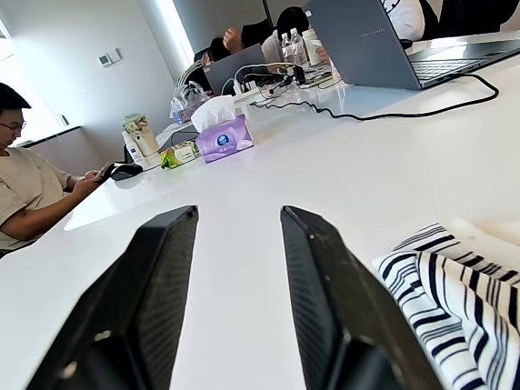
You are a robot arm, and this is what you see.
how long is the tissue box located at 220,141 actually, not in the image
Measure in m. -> 0.11 metres.
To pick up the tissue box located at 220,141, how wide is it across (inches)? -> 3 inches.
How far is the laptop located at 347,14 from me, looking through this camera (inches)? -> 22 inches.
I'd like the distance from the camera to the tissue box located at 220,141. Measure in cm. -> 60 centimetres.
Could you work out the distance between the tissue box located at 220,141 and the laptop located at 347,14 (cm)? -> 36 centimetres.
